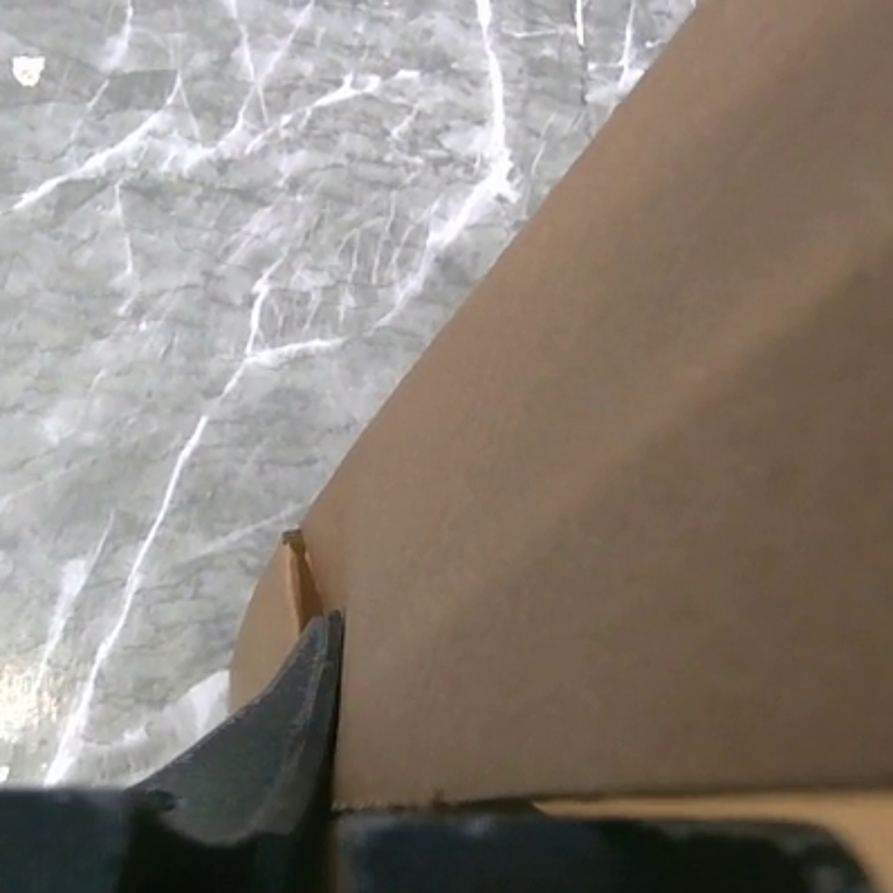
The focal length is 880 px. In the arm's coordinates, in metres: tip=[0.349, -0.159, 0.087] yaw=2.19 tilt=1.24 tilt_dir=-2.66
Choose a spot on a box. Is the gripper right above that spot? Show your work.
Box: at (734, 503)
Spot straight below the gripper: (359, 646)
Offset right in the picture: about -0.001 m
Offset up in the picture: about -0.007 m (measured parallel to the ground, though from here the point appears above the landing spot)
Picture right, in the arm's axes = (cos(yaw), sin(yaw)) = (cos(2.19), sin(2.19)) = (-0.580, 0.814)
Picture up, in the arm's axes = (-sin(yaw), cos(yaw)) = (-0.814, -0.580)
Move = offset right * picture right + offset up * picture up = -0.001 * (-0.580, 0.814) + (-0.007) * (-0.814, -0.580) = (0.006, 0.003) m
Goal = tip + move = (0.349, -0.159) + (0.006, 0.003) = (0.355, -0.156) m
Distance to move = sqrt(0.006^2 + 0.003^2) = 0.007 m
Lined up (within 0.02 m)? 0.007 < 0.02, so yes
